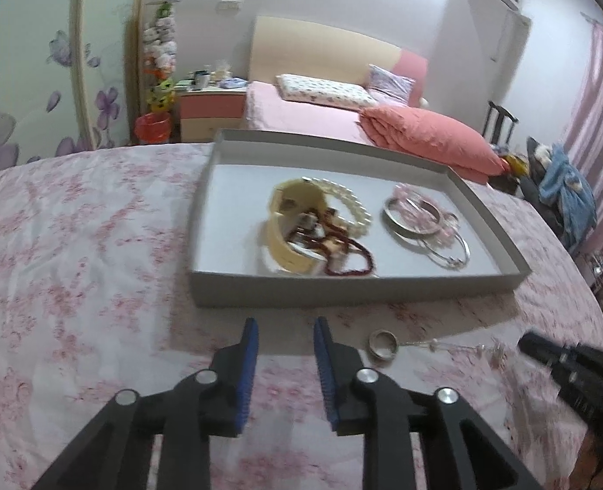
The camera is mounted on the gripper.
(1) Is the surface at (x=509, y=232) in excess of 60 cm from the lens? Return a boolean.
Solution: False
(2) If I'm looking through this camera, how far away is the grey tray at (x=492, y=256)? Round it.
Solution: 27 cm.
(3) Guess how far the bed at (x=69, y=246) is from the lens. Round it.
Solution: 16 cm.
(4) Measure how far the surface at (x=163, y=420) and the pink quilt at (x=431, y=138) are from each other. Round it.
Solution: 128 cm.
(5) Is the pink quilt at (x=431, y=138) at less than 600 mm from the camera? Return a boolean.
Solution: False
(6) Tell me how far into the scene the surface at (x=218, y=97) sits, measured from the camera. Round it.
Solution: 153 cm.
